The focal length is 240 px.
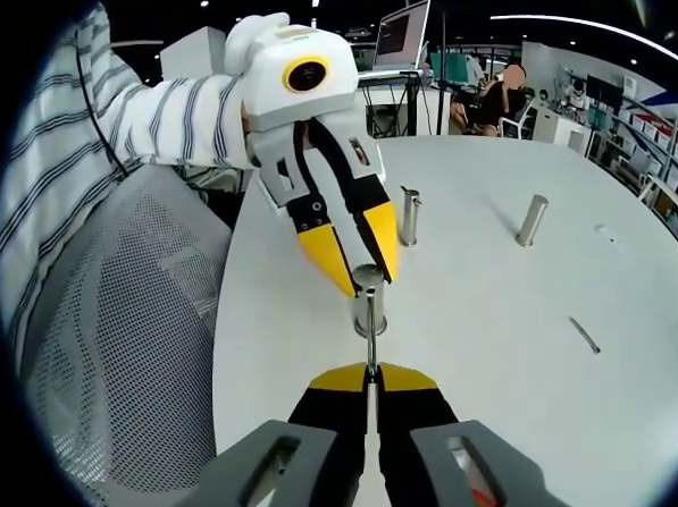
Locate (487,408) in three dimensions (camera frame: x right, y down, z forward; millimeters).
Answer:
(103, 111, 121)

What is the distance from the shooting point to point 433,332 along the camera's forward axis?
0.176 m

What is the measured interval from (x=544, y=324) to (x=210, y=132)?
37.6 cm

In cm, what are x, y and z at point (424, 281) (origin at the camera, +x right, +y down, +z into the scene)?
(7.9, 2.6, 21.6)

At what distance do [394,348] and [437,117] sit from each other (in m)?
1.986

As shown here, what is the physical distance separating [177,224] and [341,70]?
248mm

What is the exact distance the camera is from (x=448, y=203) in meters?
0.306

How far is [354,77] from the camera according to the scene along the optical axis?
0.123 metres

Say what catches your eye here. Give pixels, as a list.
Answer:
- metal pin [369, 303]
- cotter pin [371, 338]

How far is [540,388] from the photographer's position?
0.384ft

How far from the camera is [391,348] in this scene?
0.567 ft

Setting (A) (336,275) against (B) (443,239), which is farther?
(B) (443,239)

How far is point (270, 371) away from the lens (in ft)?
0.559

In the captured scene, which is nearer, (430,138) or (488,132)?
(430,138)

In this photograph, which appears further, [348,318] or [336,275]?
[348,318]

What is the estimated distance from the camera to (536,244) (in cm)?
22.8

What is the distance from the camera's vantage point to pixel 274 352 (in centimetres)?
18.3

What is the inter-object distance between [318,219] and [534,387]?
20.5 centimetres
